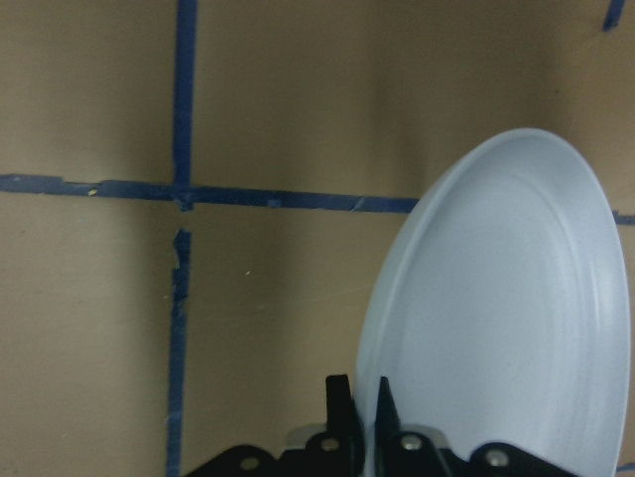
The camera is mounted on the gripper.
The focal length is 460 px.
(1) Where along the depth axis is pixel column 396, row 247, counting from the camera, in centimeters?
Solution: 17.4 cm
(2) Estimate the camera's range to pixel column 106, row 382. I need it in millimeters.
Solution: 296 mm
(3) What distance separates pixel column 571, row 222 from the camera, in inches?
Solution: 8.8 in
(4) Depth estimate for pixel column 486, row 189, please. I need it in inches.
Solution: 7.6 in
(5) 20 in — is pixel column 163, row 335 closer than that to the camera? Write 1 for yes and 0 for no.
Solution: 1
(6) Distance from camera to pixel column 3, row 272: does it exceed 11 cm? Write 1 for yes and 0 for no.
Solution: 1
